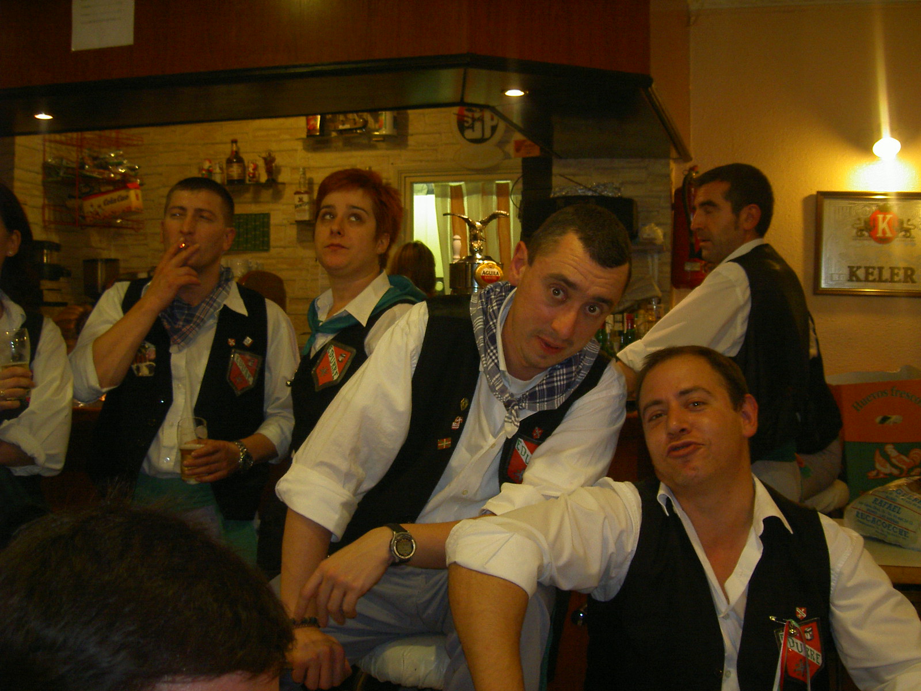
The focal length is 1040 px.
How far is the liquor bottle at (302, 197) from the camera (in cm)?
540.0
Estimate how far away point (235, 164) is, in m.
5.150
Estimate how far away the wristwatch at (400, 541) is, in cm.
155.0
